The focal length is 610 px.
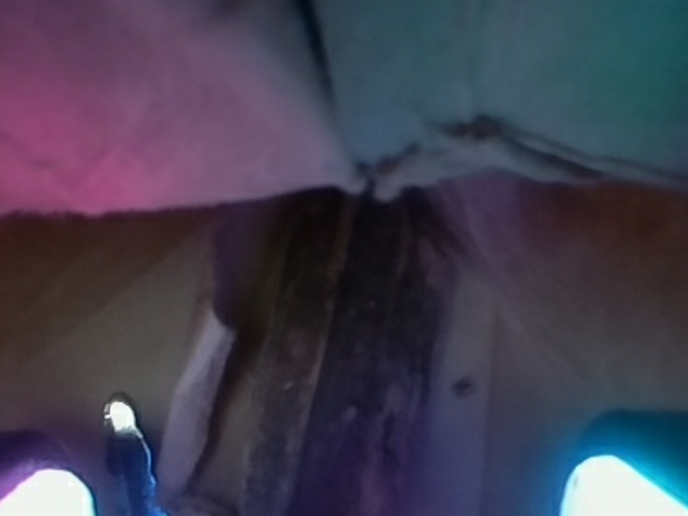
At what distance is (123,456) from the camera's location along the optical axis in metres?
0.09

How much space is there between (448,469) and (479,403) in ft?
0.04

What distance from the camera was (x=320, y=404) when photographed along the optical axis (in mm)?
81

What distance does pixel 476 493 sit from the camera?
0.301 feet

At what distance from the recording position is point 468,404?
9.3 centimetres

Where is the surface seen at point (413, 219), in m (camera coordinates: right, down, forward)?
(0.010, -0.006, 0.091)

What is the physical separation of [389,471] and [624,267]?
0.150 ft

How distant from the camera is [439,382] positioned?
91 millimetres

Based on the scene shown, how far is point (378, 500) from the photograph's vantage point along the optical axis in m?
0.09

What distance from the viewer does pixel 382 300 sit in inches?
3.44

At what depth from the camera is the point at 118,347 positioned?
0.10 meters

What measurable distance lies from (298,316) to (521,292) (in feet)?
0.11

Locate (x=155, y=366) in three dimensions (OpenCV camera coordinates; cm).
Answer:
(-3.0, 1.8, 9.6)

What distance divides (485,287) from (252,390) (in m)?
0.04

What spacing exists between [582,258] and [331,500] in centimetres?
5.1

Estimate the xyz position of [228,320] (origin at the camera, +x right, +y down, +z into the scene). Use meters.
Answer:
(-0.016, 0.009, 0.083)

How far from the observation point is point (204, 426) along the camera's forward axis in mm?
85

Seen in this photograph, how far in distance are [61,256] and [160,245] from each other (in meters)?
0.02
